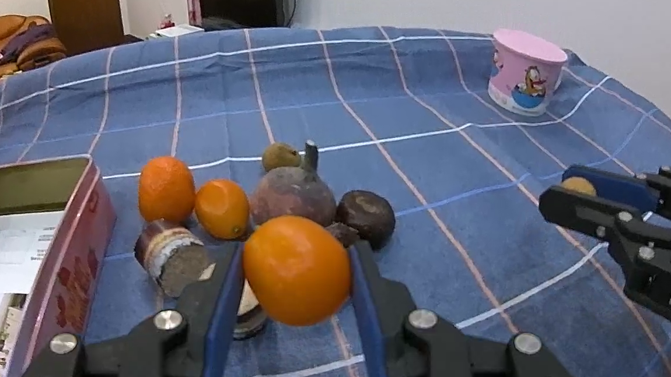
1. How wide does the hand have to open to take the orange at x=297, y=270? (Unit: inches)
1.3 in
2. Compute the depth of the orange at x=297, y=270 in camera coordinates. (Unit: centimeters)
10.5 cm
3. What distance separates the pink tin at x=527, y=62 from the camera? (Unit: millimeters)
333 mm
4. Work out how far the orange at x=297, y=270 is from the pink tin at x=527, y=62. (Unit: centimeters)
37.8 cm
